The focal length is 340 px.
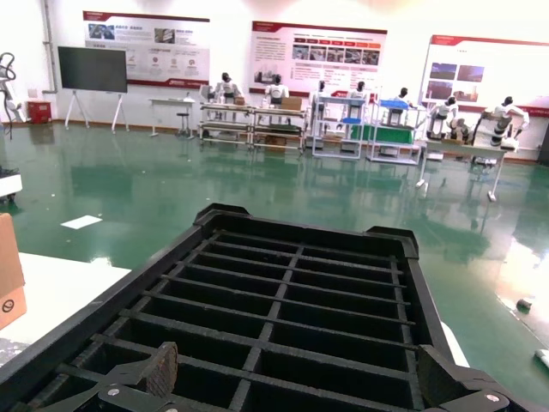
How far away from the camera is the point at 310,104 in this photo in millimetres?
6064

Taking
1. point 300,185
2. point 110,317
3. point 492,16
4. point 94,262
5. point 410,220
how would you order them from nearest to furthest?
1. point 110,317
2. point 94,262
3. point 410,220
4. point 300,185
5. point 492,16

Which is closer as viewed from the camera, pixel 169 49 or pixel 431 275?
pixel 431 275

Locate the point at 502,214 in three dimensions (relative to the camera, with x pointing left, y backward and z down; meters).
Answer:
(-2.560, -3.773, 0.068)

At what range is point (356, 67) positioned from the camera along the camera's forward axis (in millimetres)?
5903

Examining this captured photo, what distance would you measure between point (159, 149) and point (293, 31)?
3135 millimetres

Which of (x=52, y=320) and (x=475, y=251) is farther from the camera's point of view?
(x=475, y=251)

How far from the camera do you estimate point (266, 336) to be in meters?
0.327

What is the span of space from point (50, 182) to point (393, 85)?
5382mm

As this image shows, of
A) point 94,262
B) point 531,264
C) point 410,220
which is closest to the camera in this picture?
point 94,262

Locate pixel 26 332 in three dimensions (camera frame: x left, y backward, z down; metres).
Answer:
(0.363, -0.482, 0.180)

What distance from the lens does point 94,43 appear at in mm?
6210

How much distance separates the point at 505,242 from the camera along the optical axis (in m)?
3.035

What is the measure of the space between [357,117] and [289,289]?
5.926 metres

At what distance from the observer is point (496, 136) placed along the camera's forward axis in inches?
165.00

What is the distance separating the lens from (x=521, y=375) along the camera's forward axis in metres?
1.525

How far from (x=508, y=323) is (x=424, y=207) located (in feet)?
6.660

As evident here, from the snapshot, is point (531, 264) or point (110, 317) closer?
point (110, 317)

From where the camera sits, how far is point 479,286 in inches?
88.87

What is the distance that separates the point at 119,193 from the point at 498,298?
3.337 metres

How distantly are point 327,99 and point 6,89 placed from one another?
178.08 inches

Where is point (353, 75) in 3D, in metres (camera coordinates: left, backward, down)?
(-1.376, -5.945, -2.346)

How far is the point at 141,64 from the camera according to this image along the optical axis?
20.568 ft
